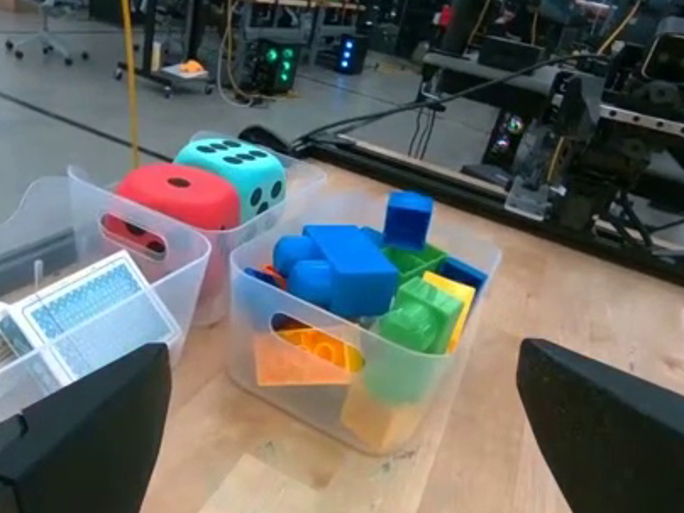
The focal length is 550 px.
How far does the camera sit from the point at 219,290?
37.5 centimetres

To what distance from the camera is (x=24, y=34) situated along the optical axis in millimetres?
4584

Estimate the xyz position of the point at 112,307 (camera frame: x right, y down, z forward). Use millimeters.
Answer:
(-121, 27, 278)

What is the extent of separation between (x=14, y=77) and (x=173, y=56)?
1.296m

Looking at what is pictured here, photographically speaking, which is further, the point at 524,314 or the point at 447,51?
the point at 447,51

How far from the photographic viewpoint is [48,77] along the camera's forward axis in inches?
153.08

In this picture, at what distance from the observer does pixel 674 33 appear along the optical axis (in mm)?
527

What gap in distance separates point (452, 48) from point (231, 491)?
3.556 ft

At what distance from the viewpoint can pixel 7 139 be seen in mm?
2717

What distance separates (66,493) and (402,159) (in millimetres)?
808

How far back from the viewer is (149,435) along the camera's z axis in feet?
0.300

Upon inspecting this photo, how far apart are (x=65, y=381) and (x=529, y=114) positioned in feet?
3.285

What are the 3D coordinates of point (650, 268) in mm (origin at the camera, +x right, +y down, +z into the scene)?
(373, 15, 700)

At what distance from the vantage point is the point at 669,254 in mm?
716

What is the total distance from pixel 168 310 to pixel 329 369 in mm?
103

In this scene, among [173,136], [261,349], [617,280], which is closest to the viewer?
[261,349]

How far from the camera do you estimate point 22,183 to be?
7.608 ft

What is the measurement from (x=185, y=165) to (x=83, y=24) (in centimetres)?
572.3

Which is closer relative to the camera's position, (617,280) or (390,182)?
(617,280)

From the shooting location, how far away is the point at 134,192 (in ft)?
1.202

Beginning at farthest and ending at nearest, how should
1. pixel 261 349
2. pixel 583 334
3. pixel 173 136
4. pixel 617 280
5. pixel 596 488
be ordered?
pixel 173 136
pixel 617 280
pixel 583 334
pixel 261 349
pixel 596 488

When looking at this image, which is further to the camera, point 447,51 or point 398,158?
point 447,51

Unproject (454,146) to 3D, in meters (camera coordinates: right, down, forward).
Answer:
(0.769, -0.762, 3.905)
